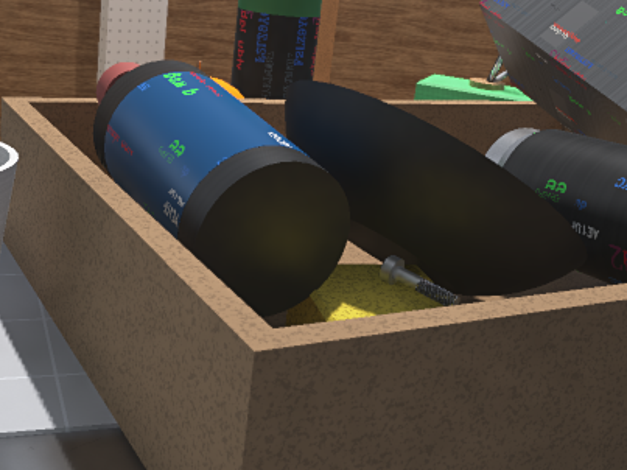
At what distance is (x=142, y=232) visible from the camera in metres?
0.31

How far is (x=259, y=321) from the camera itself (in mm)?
255

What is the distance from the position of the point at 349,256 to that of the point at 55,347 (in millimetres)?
191

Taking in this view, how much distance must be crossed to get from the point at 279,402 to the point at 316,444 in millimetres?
20

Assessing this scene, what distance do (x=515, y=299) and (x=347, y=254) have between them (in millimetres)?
239

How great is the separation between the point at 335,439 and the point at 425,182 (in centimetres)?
12.8

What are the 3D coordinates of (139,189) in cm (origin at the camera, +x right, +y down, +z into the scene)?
(-6.9, -1.8, 37.1)

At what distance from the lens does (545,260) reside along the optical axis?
38.1cm

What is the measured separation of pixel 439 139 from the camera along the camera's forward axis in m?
0.35

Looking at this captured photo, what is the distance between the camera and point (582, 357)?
303mm

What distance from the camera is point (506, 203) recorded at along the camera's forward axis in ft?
1.17

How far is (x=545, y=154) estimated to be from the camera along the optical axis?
431 millimetres

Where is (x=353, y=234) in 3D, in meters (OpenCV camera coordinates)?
(0.018, 0.000, 0.424)

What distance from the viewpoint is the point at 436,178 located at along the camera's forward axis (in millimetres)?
356

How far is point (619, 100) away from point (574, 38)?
0.155 feet

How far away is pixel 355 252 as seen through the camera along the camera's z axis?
532mm

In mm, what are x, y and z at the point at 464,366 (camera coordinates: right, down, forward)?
(44, 39, 278)
